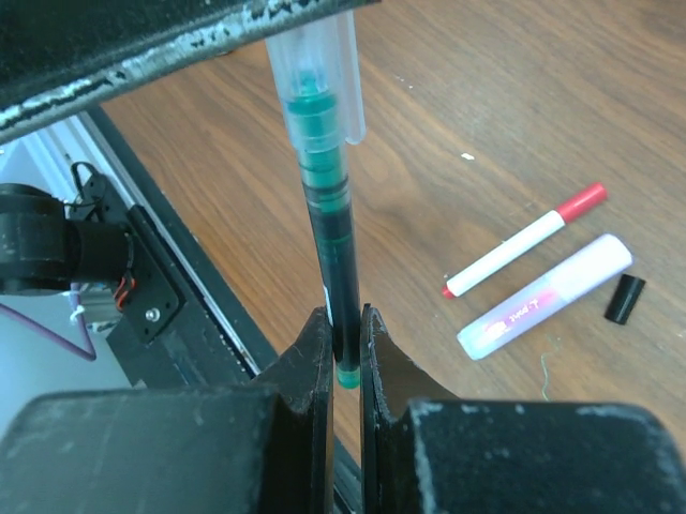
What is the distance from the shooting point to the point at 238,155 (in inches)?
15.68

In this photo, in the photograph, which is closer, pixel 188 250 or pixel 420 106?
pixel 420 106

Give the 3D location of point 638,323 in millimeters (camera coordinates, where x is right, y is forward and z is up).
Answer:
(178, 259, -38)

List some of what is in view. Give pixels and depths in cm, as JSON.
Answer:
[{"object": "slim dark green pen", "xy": [334, 258], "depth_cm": 10.5}, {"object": "red cap", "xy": [582, 201], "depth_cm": 26.5}, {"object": "small black cap", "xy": [624, 299], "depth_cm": 25.5}, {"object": "chunky pink marker", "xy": [547, 299], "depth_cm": 26.6}]

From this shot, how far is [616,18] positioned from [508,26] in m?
0.067

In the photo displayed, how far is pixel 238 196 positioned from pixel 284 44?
1.135ft

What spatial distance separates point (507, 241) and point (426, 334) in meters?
0.090

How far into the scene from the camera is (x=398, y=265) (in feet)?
1.073

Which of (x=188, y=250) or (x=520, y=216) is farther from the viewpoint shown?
(x=188, y=250)

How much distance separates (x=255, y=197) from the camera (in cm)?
38.8

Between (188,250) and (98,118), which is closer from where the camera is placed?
(188,250)

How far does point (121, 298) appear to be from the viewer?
17.26 inches

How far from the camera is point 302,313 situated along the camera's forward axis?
0.363m

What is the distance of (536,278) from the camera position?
0.274 m

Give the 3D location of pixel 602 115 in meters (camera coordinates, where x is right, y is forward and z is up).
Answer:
(0.163, 0.270, 0.096)

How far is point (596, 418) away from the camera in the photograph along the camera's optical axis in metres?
0.033

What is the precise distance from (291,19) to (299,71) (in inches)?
0.46

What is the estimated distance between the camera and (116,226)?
431 mm
